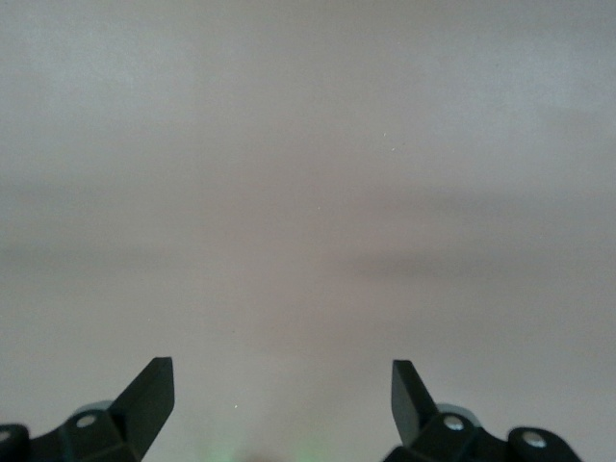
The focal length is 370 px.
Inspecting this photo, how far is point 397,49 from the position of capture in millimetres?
465

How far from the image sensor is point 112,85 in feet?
1.52

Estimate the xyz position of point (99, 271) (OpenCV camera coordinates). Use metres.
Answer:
(-0.304, 0.057, 0.534)

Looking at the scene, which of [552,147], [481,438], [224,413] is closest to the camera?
[481,438]

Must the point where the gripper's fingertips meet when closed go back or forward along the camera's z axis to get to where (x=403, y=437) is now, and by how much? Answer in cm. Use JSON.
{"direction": "back", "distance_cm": 3.2}

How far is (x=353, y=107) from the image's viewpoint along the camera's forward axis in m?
0.48

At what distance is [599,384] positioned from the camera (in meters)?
0.61

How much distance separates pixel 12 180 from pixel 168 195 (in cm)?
20.7

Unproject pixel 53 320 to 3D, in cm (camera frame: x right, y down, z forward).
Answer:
(-38.5, 13.3, 55.3)

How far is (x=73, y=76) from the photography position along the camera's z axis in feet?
1.51

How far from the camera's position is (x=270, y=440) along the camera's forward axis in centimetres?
63.1

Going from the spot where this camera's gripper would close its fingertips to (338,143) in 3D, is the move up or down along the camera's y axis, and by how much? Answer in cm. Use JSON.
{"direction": "up", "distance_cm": 17.7}

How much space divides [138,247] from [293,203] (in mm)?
229

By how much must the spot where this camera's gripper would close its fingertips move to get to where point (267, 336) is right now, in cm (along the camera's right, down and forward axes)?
(-5.6, 10.0, 40.9)

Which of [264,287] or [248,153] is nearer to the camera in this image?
[248,153]

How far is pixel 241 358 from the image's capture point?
583mm

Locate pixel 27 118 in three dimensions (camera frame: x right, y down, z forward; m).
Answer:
(-0.362, -0.145, 0.472)

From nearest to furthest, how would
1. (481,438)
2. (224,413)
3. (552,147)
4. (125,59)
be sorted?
(481,438) → (125,59) → (552,147) → (224,413)

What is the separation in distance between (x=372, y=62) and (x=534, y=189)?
11.34 inches

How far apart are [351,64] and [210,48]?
0.18 m

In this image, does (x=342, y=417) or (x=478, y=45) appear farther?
(x=342, y=417)

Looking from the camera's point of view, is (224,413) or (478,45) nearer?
(478,45)

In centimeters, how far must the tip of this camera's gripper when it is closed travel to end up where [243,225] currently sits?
37.4

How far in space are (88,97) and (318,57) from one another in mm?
295

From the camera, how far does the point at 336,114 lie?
1.588 ft

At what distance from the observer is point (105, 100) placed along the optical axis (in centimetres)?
46.9

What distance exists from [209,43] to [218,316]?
37.4 cm
